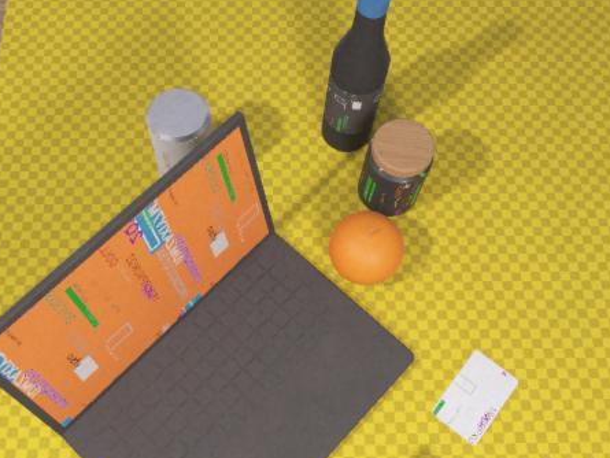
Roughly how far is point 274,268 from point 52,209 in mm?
266

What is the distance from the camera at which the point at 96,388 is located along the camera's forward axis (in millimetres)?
700

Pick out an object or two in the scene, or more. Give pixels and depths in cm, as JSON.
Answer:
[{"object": "jar", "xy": [395, 166], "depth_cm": 74.1}, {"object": "bottle", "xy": [358, 71], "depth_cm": 73.5}, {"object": "laptop", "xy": [195, 357], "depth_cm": 73.9}, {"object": "can", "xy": [177, 125], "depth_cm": 72.7}]

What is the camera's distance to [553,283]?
0.814 meters

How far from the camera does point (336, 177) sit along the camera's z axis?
2.799 ft

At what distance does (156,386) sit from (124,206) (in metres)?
0.217

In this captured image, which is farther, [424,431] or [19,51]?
[19,51]

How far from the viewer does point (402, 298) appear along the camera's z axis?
0.795 metres

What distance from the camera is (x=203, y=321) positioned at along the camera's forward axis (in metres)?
0.755

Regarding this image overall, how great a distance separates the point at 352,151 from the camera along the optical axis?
34.21 inches

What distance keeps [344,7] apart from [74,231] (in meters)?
0.454

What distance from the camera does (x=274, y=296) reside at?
772 mm

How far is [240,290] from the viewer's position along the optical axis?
2.536 feet

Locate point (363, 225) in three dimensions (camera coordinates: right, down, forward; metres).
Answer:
(0.060, -0.003, 0.748)

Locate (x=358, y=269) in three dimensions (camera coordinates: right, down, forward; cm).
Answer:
(5.5, 4.2, 74.5)

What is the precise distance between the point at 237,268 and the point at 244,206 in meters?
0.086
